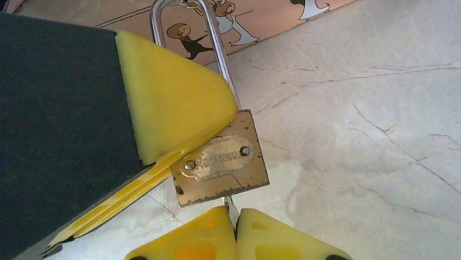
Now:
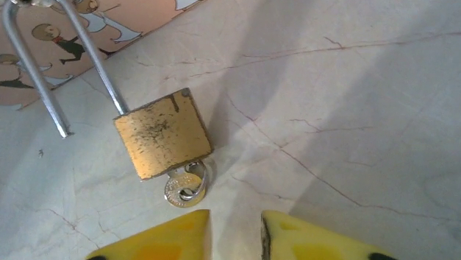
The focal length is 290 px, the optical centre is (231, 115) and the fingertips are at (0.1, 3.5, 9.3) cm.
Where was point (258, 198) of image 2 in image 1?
[389, 209]
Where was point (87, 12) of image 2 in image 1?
[221, 15]
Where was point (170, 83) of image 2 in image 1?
[287, 88]
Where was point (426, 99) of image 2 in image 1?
out of view
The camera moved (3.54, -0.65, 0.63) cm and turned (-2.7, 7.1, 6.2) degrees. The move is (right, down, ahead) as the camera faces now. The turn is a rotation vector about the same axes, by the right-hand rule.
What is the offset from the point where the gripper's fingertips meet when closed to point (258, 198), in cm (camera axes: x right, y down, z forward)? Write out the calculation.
Same point in image 1: (389, 209)
Lens distortion: small
With the camera's turn undone = (389, 209) rotated by (2.7, -7.1, -6.2) degrees = (351, 175)
Parallax in x = 351 - 258 = 93 px
Pixels from centre = 351 - 231 = 120 px
Depth = (focal length * move right - pixels from centre * move ahead) / parallax = (290 * 3.54 - 120 * 0.63) / 93 = (1026.6 - 75.6) / 93 = 951 / 93 = 10.2 cm
Right of the camera = (x - centre x) * depth / focal length = (258 - 231) * 10.2 / 290 = 0.9 cm
Down from the camera = (y - centre y) * depth / focal length = (198 - 115) * 10.2 / 290 = 2.9 cm
Offset = (right, down, depth) - fingertips = (0.9, 2.9, 10.2) - (0.1, 3.5, 9.3) = (0.8, -0.6, 0.9) cm
Would closing now pinch that exact spot? maybe
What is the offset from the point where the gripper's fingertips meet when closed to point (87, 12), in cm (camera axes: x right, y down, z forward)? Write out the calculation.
Same point in image 1: (221, 15)
Lens distortion: small
With the camera's turn undone = (221, 15) rotated by (2.7, -7.1, -6.2) degrees = (172, 2)
Parallax in x = 172 - 87 = 85 px
Pixels from centre = 172 - 231 = -59 px
Depth = (focal length * move right - pixels from centre * move ahead) / parallax = (290 * 3.54 - (-59) * 0.63) / 85 = (1026.6 - (-37.17)) / 85 = 1063.77 / 85 = 12.5 cm
Right of the camera = (x - centre x) * depth / focal length = (87 - 231) * 12.5 / 290 = -6.2 cm
Down from the camera = (y - centre y) * depth / focal length = (12 - 115) * 12.5 / 290 = -4.4 cm
Offset = (right, down, depth) - fingertips = (-6.2, -4.4, 12.5) - (0.1, 3.5, 9.3) = (-6.3, -7.9, 3.2) cm
Would closing now pinch that exact spot? no
